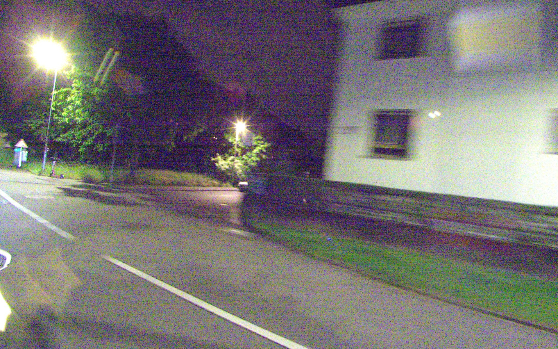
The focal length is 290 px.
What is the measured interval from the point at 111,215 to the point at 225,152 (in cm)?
2556

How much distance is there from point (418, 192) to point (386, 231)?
191 cm

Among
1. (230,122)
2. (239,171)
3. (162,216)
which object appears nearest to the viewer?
(162,216)

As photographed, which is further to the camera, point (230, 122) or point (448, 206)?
point (230, 122)

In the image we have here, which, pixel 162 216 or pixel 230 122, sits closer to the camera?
pixel 162 216

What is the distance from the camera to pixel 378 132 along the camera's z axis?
9185 millimetres

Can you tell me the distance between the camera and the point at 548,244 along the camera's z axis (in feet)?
19.5

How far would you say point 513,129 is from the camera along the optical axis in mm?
7360

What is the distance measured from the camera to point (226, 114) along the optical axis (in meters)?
34.9

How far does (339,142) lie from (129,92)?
13.5 m

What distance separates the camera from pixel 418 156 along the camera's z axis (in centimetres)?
827

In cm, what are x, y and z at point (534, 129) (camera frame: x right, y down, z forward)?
(636, -127, 717)

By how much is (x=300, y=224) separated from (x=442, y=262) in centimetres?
356

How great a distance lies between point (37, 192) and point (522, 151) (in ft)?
54.3

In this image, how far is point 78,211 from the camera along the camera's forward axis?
8.41 m

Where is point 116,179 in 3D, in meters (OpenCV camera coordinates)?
(-11.21, -0.19, 19.65)

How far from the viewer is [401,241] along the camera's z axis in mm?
6894

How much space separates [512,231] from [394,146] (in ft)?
12.1

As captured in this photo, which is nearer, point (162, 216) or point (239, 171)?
point (162, 216)

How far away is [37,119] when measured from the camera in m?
27.5

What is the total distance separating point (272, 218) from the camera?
8.81 meters

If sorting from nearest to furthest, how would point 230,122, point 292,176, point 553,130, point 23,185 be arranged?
point 553,130 < point 292,176 < point 23,185 < point 230,122

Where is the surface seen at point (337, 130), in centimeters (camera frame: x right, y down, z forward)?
(186, -164, 938)
